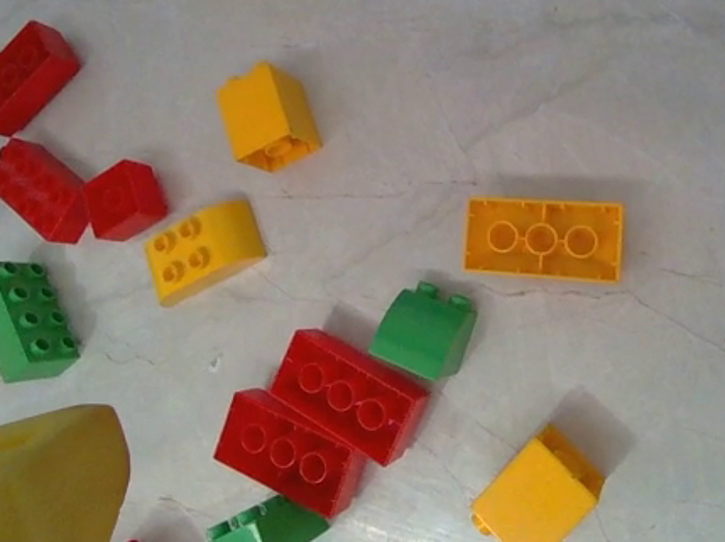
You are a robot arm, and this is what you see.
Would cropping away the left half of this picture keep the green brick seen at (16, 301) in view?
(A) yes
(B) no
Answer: B
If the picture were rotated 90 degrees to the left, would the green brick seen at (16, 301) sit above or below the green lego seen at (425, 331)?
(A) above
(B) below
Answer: B
